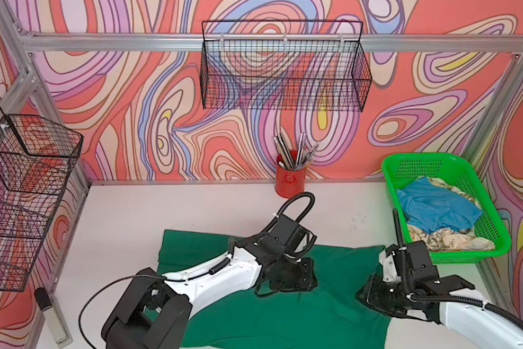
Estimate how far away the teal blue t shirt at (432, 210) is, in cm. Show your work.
Real size ≈ 22.2 cm
Edges: (396, 190), (468, 229)
Size in the image = √((468 − 396)² + (229 − 190)²) = 82 px
Focal length ≈ 390 px
Depth = focal length × real size ÷ size in the image = 390 × 22.2 ÷ 82 = 105.6 cm
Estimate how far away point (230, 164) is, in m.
1.236
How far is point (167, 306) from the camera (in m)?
0.499
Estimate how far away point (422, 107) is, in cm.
108.9
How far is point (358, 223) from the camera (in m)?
1.143
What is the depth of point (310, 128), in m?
1.148
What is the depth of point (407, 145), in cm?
118.8
